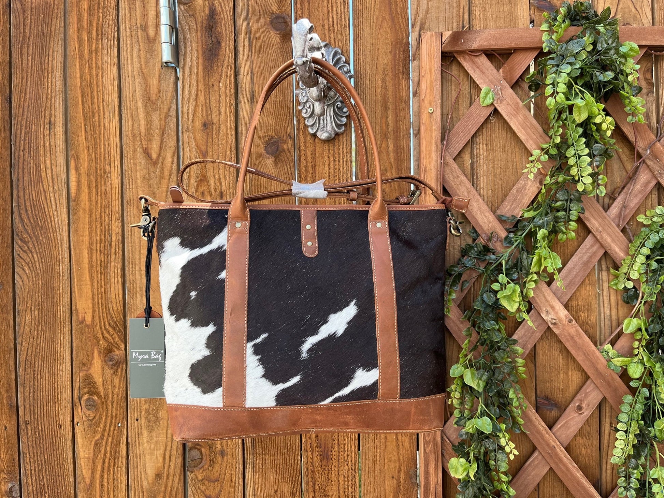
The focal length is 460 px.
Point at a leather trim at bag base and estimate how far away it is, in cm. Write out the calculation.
Location: (307, 418)
Endpoints: (172, 423), (443, 413)
Span in pixels = √((443 − 172)² + (423 − 413)²) = 271 px
True span ≈ 34.0 cm
Distance from the camera = focal length × true span ÷ span in pixels = 460 × 34.0 ÷ 271 = 57.7 cm
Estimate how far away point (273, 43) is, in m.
0.710
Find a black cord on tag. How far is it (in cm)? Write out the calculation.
Location: (150, 238)
Endpoints: (145, 199), (148, 326)
Span in pixels = √((148 − 145)² + (326 − 199)²) = 127 px
True span ≈ 16.8 cm
Distance from the camera = focal length × true span ÷ span in pixels = 460 × 16.8 ÷ 127 = 60.9 cm
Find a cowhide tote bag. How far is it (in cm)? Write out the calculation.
Location: (303, 306)
Endpoints: (165, 340), (444, 272)
Span in pixels = √((444 − 165)² + (340 − 272)²) = 287 px
True span ≈ 35.7 cm
Distance from the camera = focal length × true span ÷ span in pixels = 460 × 35.7 ÷ 287 = 57.2 cm
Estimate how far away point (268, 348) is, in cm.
55.6
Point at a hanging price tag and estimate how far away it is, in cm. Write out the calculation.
Location: (146, 358)
Endpoints: (143, 318), (147, 397)
Span in pixels = √((147 − 143)² + (397 − 318)²) = 79 px
True span ≈ 11.5 cm
Distance from the camera = focal length × true span ÷ span in pixels = 460 × 11.5 ÷ 79 = 67.0 cm
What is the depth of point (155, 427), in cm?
71.1
